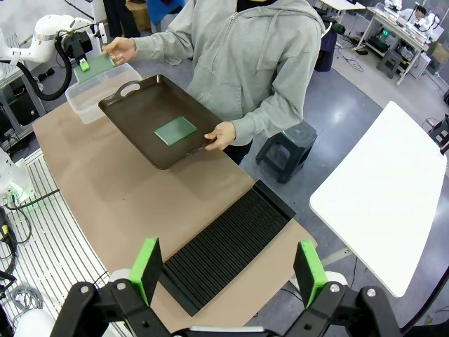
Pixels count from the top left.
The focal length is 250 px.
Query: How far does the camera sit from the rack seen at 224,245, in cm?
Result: 77.6
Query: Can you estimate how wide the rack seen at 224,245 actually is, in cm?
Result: 17.9
